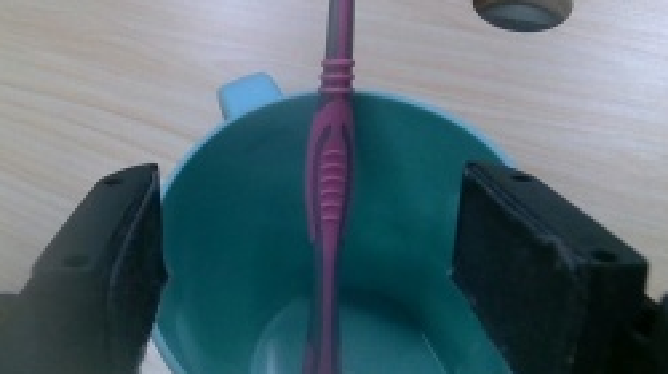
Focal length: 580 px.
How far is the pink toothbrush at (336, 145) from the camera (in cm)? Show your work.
Actual span ≈ 1.2 cm
Opposite edges: (309, 144), (354, 146)
Span in pixels = √((354 − 309)² + (146 − 144)²) = 45 px
Distance from the camera = focal length × actual span ÷ span in pixels = 580 × 1.2 ÷ 45 = 15.5 cm
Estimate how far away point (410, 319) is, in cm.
20.6
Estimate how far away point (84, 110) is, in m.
0.312
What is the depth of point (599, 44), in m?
0.282
